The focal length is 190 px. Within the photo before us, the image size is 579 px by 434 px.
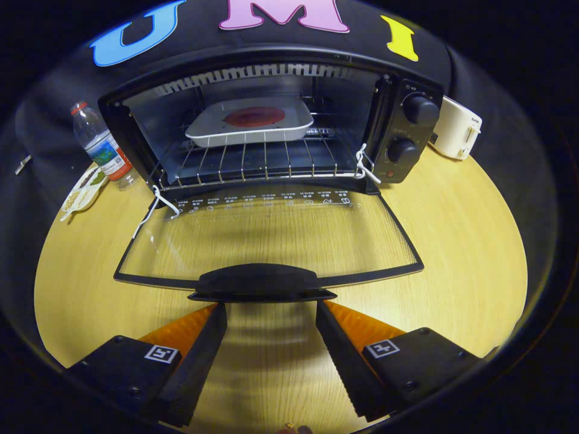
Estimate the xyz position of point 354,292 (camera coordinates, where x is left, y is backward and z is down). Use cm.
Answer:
(-6.8, -17.5, 8.6)

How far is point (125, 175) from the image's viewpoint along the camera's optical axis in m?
0.242

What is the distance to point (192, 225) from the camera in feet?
0.699

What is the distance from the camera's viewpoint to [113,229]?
208 millimetres

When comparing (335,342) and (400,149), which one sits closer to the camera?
(335,342)

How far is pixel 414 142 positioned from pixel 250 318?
0.282 metres

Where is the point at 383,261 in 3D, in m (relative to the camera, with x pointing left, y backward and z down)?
(-0.105, -0.193, 0.056)

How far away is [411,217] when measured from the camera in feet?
0.741

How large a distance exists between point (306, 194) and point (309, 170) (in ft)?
0.127

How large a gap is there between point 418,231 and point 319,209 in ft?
0.462

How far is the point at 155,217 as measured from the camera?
0.216 m

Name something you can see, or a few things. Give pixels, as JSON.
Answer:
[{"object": "door handle", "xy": [261, 283]}, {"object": "wooden table", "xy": [458, 241]}]

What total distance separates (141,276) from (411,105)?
363 mm

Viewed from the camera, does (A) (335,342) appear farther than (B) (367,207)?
No

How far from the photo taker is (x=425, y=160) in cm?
31.1

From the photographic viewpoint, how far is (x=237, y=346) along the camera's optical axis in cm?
13.6

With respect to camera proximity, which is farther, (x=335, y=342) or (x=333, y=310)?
(x=333, y=310)

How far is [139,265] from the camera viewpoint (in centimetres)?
17.5
